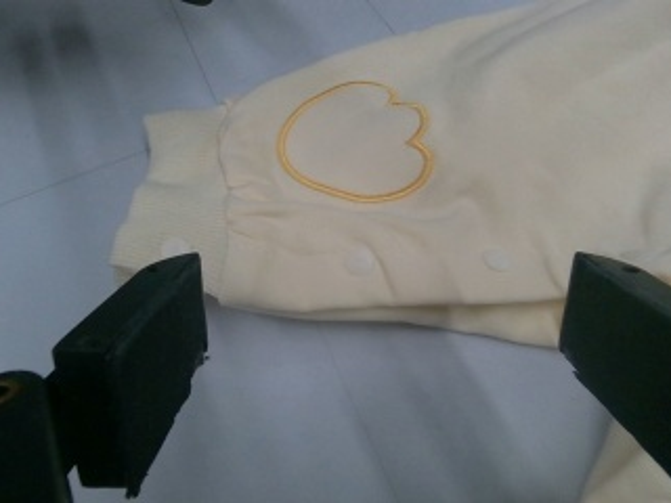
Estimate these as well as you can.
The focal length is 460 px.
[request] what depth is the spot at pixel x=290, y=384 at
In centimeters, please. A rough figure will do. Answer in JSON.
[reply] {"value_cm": 14}
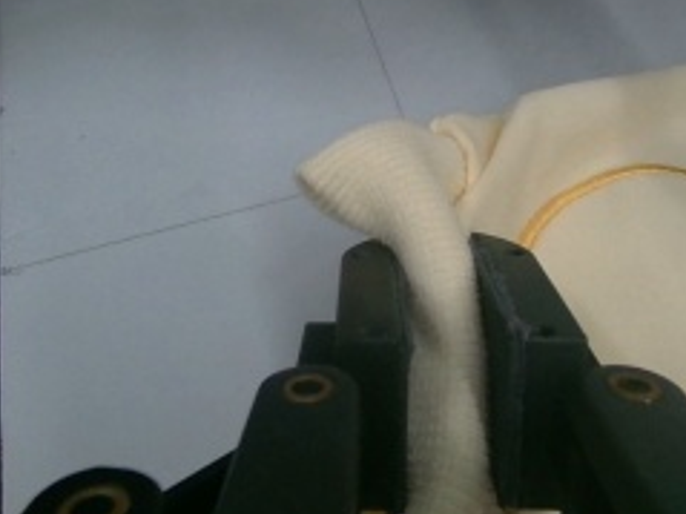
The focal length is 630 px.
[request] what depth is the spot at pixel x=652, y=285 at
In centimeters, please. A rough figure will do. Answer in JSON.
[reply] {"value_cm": 12}
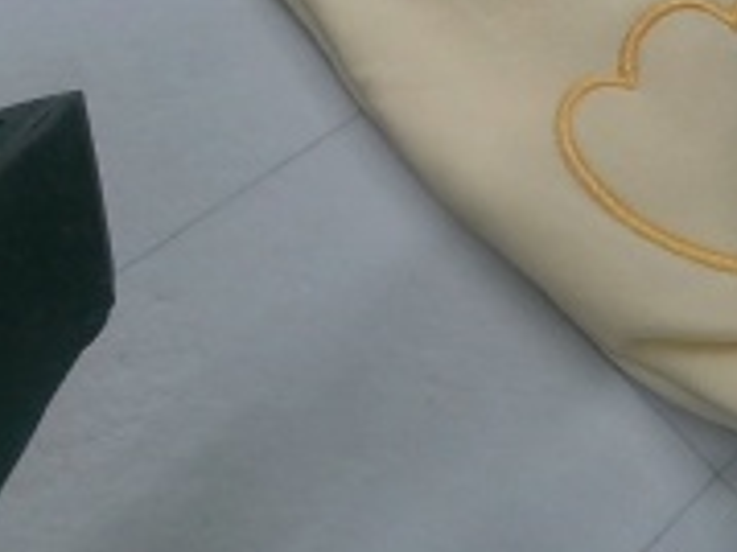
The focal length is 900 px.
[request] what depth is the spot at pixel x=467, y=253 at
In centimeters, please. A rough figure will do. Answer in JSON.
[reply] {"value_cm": 17}
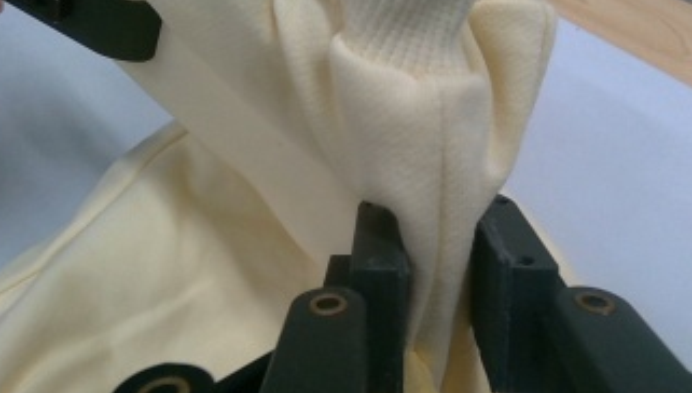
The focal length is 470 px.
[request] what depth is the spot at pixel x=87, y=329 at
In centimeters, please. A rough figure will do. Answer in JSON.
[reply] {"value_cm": 16}
